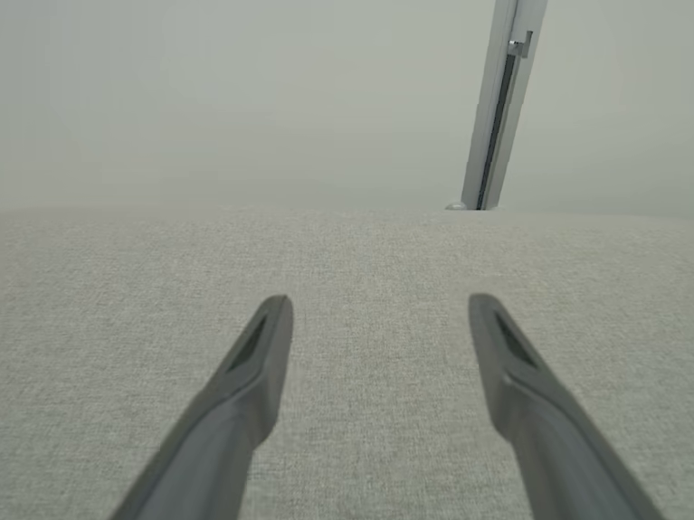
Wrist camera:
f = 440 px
Who's farther from the camera here, the spot at pixel <269, 401> or the spot at pixel <534, 300>? -> the spot at pixel <534, 300>
What's the depth of the spot at pixel <30, 466> in this frame? -> 7.1 in
Check whether the distance from the camera to the spot at pixel <370, 378> is below 4 in. Return a boolean. -> false
What's the distance to the spot at pixel <547, 420> from the camera position? -> 2.6 in
Depth difference? the spot at pixel <32, 96> vs. the spot at pixel <183, 283>. -> 15.0 in
How far apart, point to point, are the spot at pixel <547, 420> and the spot at pixel <534, 300>? -> 8.8 in
